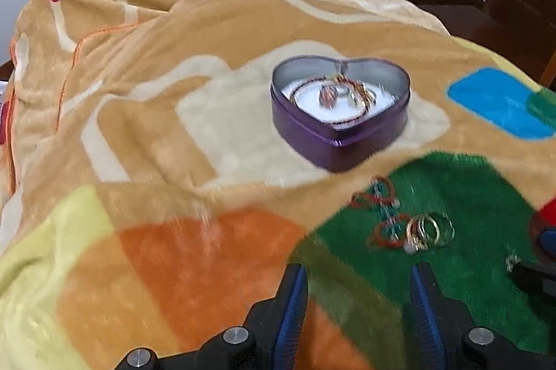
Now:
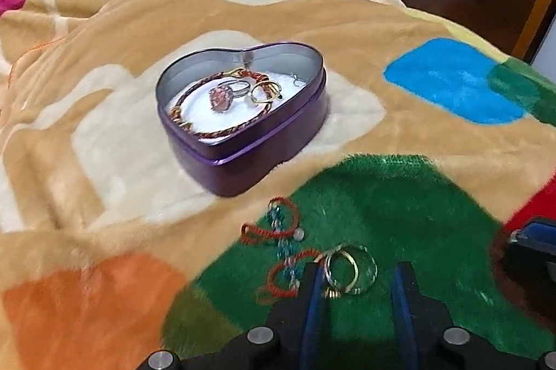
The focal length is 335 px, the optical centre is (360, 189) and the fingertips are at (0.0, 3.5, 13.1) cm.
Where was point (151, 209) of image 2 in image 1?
[268, 177]
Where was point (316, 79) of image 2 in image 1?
[406, 91]
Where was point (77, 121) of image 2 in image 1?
[176, 100]
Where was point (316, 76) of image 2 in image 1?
[404, 89]
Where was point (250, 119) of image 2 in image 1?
[357, 116]
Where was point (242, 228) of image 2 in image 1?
[352, 195]
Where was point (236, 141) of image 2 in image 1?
[350, 129]
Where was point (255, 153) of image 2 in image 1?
[362, 141]
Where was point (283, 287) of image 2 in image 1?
[387, 239]
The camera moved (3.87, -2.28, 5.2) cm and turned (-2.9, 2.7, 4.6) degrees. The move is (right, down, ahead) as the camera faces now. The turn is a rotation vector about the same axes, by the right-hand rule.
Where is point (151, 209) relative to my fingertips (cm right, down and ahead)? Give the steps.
Same point in image 1: (268, 177)
Lens distortion: too large to triangulate
Depth: about 14.5 cm
Right of the camera: about -10.5 cm
Down from the camera: about 1.0 cm
Offset = (right, down, depth) - fingertips = (-10.5, 1.0, 14.5) - (0.0, 3.5, 13.1) = (-10.5, -2.5, 1.4) cm
Is that point where the fingertips would close? no
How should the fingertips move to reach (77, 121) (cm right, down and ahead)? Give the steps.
Same point in image 1: (176, 100)
Lens distortion: too large to triangulate
Depth: about 17.3 cm
Right of the camera: about -20.3 cm
Down from the camera: about -4.9 cm
Offset = (right, down, depth) - fingertips = (-20.3, -4.9, 17.3) - (0.0, 3.5, 13.1) = (-20.3, -8.4, 4.2) cm
Is that point where the fingertips would close? no
